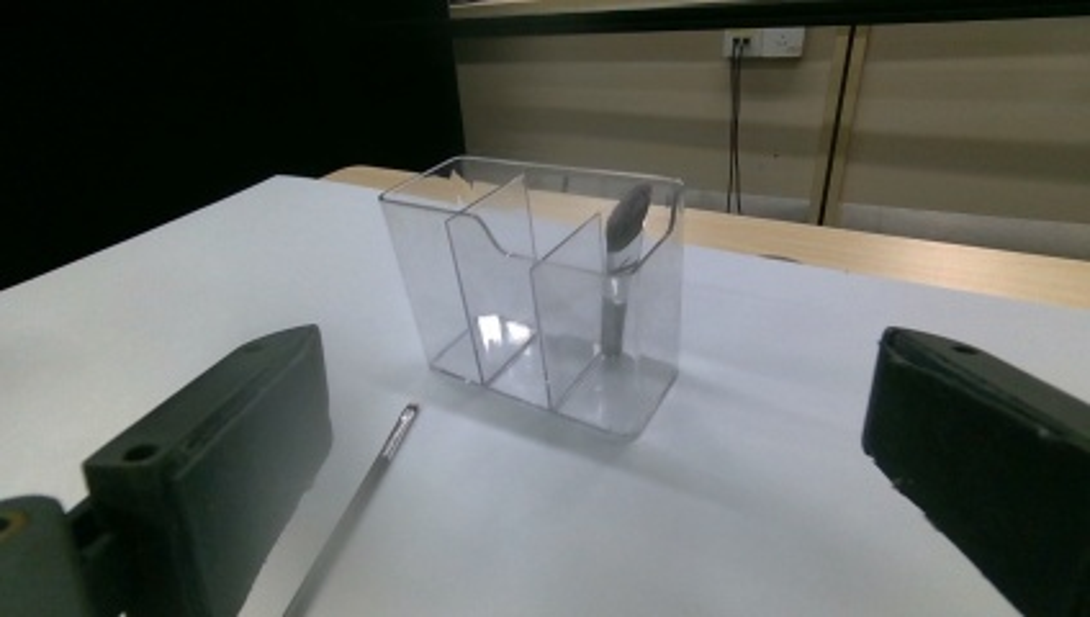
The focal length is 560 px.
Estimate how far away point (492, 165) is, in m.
0.282
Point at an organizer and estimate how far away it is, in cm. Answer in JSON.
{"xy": [546, 304], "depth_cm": 22.8}
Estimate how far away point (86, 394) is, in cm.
32.1
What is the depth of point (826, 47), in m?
1.213
